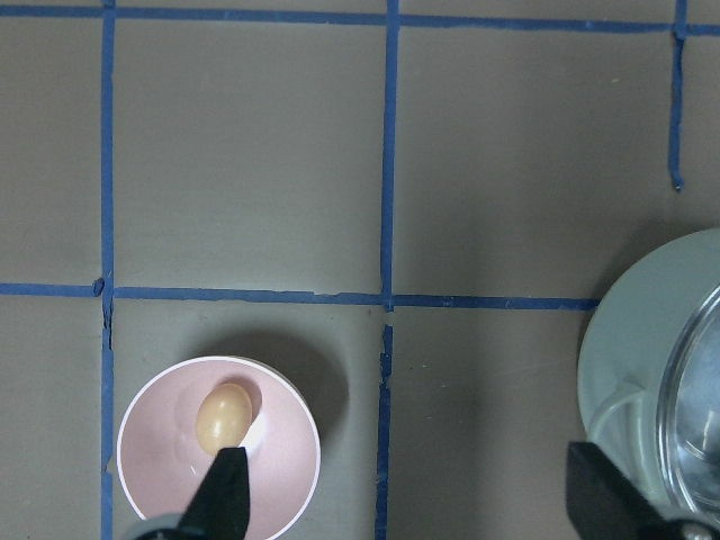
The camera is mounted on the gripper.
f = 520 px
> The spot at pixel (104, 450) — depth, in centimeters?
about 45.6 centimeters
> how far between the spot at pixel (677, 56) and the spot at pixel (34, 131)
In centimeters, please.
about 55.2 centimeters
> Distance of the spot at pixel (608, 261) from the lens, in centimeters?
about 44.9 centimeters
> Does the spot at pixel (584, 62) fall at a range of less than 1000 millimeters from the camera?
yes
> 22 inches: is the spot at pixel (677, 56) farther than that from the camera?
no
